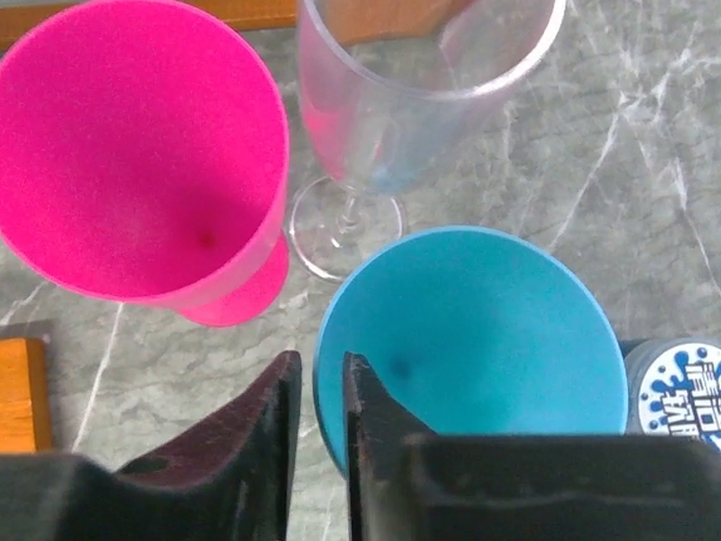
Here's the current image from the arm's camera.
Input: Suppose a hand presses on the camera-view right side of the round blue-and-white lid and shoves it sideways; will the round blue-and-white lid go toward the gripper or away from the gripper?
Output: Toward the gripper.
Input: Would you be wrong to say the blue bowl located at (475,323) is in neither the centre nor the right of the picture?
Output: Yes.
